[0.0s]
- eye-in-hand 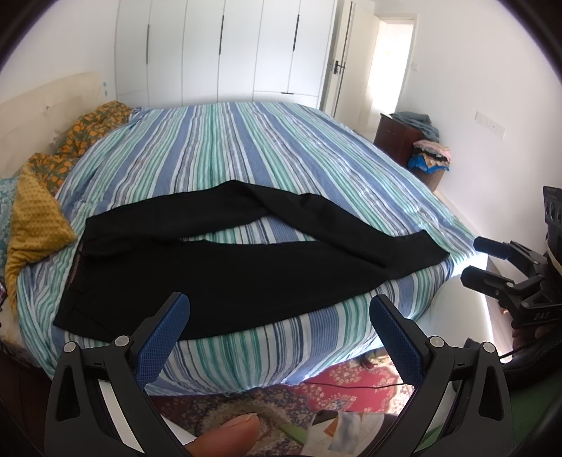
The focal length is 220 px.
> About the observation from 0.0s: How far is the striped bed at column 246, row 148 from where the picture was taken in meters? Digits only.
0.79
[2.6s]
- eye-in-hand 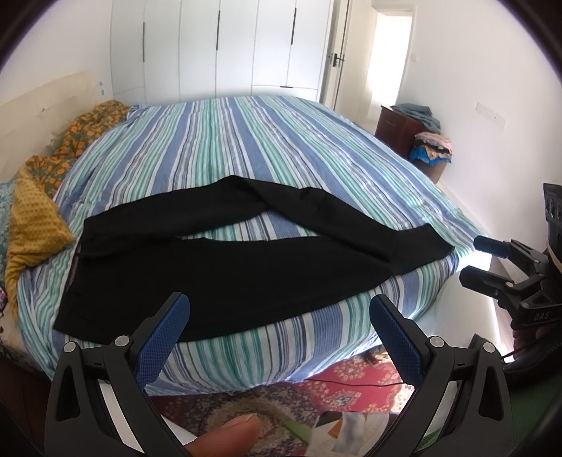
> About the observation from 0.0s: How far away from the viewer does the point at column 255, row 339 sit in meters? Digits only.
0.29
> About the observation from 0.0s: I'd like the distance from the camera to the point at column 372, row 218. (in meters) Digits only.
0.55
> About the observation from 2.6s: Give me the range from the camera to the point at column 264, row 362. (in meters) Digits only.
0.29
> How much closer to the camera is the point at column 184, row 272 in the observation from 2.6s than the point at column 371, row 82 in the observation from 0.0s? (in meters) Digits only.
1.61
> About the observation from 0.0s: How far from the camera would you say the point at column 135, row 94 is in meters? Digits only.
1.31
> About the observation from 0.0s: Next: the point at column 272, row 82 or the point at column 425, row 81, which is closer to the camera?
point at column 425, row 81
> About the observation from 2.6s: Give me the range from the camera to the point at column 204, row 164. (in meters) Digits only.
0.63
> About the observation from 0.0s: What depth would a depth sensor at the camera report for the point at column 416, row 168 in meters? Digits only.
1.58
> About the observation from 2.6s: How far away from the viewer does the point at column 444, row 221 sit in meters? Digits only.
0.53
